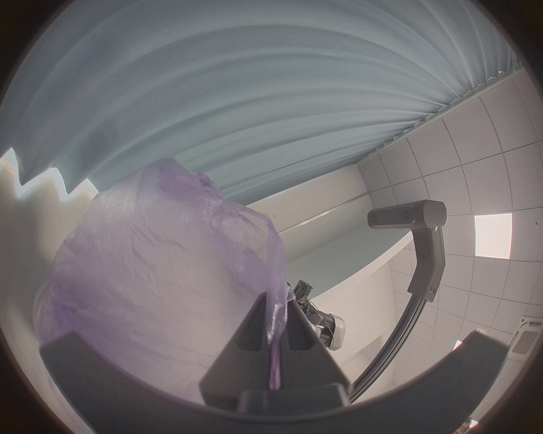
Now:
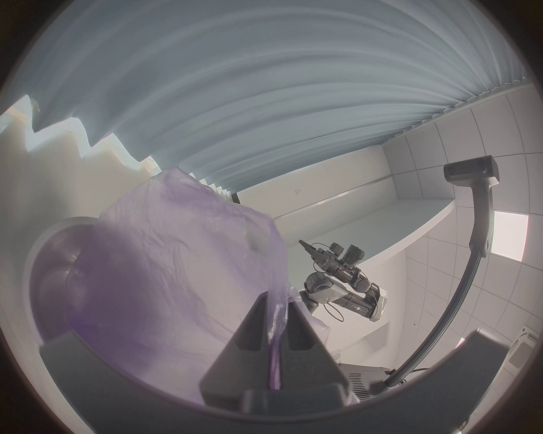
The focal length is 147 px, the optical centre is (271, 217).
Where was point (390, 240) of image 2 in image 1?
[367, 259]
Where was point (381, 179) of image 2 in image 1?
[359, 196]
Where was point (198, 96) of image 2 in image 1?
[154, 148]
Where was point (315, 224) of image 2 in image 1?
[295, 246]
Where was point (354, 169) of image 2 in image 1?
[330, 190]
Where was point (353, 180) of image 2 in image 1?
[330, 201]
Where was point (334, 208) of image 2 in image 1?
[313, 229]
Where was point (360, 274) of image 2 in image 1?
[309, 308]
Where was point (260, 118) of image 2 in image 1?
[217, 159]
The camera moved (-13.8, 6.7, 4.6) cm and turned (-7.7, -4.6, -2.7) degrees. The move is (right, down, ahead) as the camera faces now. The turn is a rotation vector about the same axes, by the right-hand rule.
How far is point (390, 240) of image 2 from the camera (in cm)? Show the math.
In image 1: (367, 259)
Lens distortion: too large to triangulate
Depth by eye ~ 118.2 cm
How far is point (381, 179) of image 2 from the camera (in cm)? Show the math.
In image 1: (359, 196)
Lens distortion: too large to triangulate
Depth by eye ~ 210.8 cm
